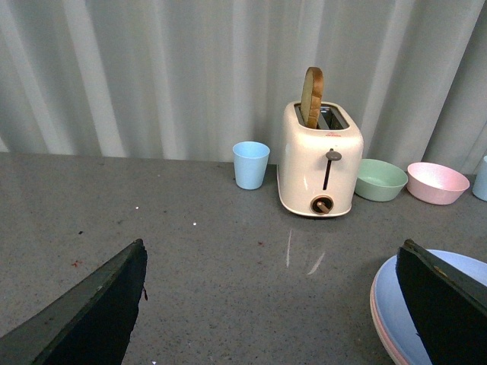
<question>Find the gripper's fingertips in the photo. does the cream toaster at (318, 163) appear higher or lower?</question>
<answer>higher</answer>
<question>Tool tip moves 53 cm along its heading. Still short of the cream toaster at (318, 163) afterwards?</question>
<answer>no</answer>
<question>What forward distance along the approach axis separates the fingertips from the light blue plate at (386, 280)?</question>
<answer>approximately 21.9 cm</answer>
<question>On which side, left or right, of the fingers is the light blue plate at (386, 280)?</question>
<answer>right</answer>
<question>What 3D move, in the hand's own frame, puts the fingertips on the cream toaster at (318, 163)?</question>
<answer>right 11.6 cm, down 14.9 cm, forward 37.8 cm</answer>
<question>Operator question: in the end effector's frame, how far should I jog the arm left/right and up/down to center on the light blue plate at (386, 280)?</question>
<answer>right 19.0 cm, down 25.3 cm</answer>
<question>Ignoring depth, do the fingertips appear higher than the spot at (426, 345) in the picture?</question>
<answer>yes</answer>
